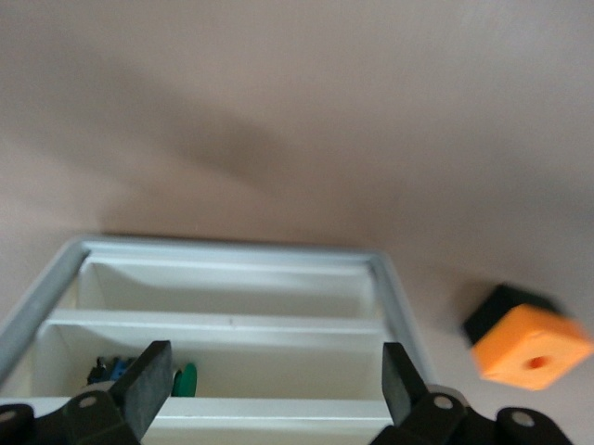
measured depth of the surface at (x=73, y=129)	27.3 centimeters
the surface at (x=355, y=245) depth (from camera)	34.2 centimeters
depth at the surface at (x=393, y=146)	28.6 centimeters
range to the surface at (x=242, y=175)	29.8 centimeters
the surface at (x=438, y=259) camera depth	35.4 centimeters
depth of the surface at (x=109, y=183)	29.9 centimeters
